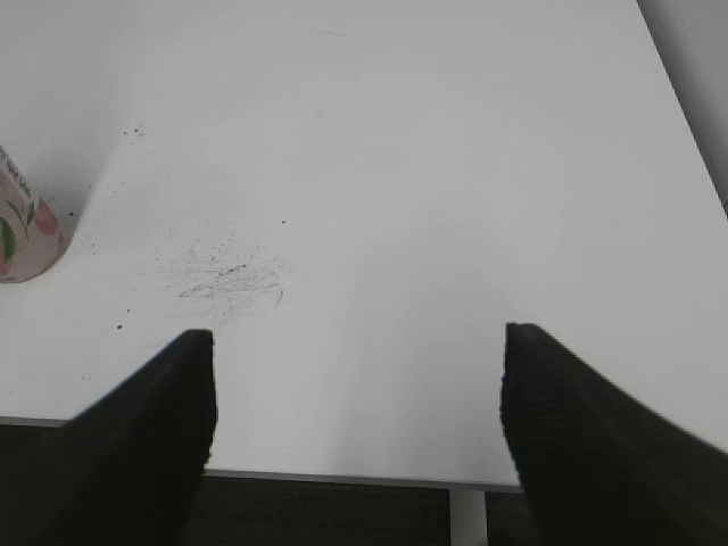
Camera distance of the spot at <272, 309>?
15.1 inches
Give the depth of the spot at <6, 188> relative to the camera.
13.5 inches
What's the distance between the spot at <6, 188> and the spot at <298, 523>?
37.7 inches
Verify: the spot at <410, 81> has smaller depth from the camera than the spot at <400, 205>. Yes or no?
No
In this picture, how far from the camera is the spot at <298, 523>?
43.5 inches
